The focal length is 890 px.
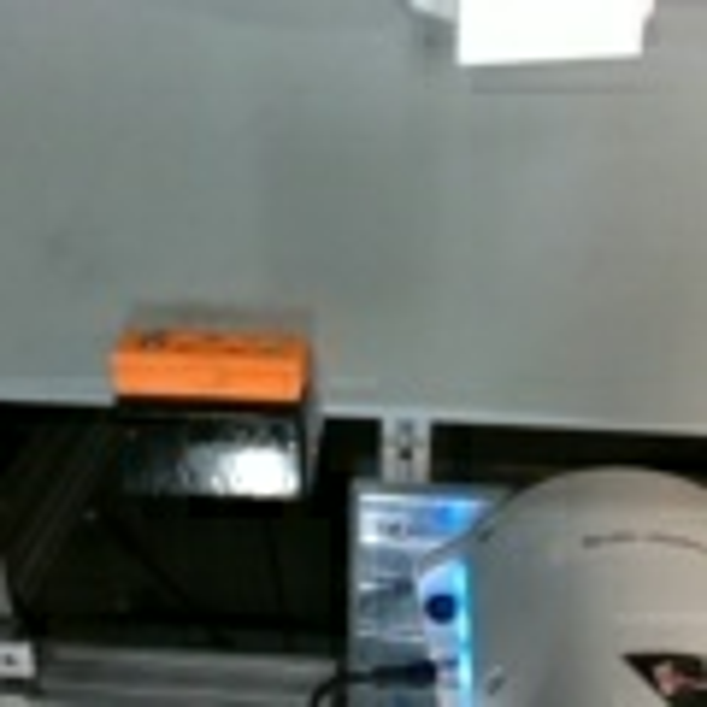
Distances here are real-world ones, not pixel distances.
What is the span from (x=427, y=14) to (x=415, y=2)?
0.035 ft

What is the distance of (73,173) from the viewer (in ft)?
0.847

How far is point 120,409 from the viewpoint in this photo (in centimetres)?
27.6

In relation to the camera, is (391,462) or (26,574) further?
(26,574)

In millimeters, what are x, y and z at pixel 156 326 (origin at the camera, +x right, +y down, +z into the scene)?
(-71, -17, 280)

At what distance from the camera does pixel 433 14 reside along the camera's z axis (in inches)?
9.11

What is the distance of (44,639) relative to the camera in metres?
0.598

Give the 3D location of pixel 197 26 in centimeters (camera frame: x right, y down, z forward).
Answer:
(-4.8, -9.3, 23.7)

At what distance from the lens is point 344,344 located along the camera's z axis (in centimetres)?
27.9

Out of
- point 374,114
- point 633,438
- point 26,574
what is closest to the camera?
point 374,114

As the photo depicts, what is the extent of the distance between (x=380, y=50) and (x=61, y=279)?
11.8 centimetres

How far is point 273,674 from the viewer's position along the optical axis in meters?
0.573

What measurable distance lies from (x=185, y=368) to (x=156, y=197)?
0.051m

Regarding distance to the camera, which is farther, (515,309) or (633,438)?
(633,438)

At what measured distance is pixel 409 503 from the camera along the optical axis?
435mm

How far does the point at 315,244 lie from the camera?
0.863 ft

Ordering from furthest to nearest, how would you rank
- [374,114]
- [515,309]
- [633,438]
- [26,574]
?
[26,574], [633,438], [515,309], [374,114]

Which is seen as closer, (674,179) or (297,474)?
(674,179)

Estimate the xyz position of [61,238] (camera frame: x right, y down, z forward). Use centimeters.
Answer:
(-9.5, -4.3, 26.8)

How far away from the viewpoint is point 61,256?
0.271 m

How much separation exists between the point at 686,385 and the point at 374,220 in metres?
0.109

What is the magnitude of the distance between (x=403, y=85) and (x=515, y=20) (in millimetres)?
41

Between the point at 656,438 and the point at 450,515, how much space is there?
0.103 metres
